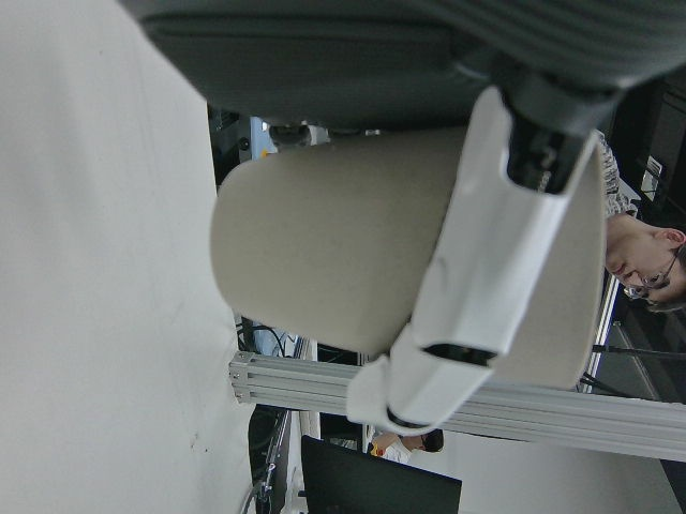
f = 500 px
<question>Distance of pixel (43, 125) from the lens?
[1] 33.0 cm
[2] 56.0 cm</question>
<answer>1</answer>
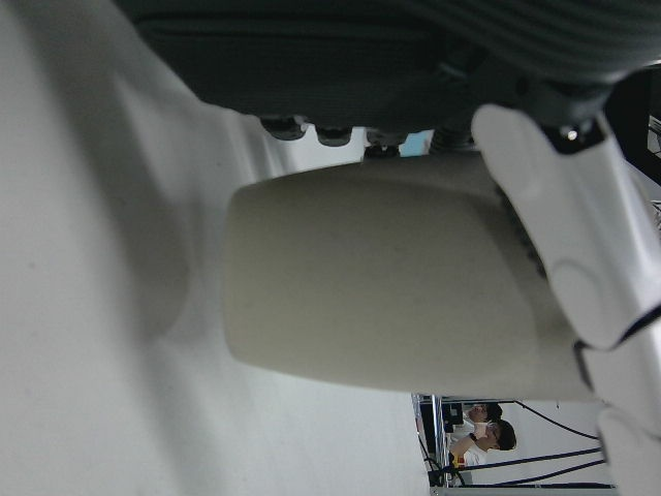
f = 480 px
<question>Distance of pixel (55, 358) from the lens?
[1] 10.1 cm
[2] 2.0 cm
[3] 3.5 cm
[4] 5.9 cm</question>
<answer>1</answer>
